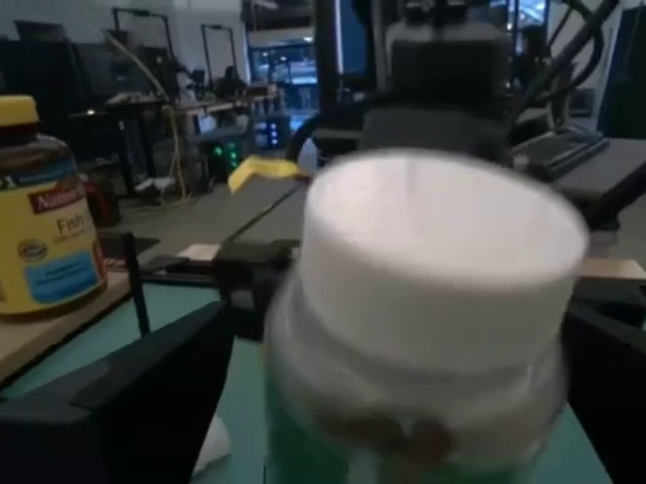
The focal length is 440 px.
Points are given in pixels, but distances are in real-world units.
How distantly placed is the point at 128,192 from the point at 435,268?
457.0 centimetres

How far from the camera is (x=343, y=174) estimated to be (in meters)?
0.083

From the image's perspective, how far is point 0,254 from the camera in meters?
0.271

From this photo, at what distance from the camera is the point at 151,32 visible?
452.0 centimetres

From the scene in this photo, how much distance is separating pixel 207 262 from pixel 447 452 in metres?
0.671

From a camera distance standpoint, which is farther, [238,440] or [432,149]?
[238,440]

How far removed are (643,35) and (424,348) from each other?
4.612 meters

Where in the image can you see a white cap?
(439, 256)

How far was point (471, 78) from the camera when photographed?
20.2cm

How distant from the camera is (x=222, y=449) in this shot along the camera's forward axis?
347 millimetres

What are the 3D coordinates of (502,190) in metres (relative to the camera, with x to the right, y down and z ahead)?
(0.035, -0.010, 0.083)

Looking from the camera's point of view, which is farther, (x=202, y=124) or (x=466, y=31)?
(x=202, y=124)

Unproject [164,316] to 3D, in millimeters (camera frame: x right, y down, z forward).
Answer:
(-205, 98, 580)

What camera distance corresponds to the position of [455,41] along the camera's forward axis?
19.4 centimetres

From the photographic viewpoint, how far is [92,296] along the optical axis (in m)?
0.311

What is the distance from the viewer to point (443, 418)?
0.071m

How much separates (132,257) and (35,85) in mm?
4487

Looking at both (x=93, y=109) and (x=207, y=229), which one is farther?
(x=93, y=109)
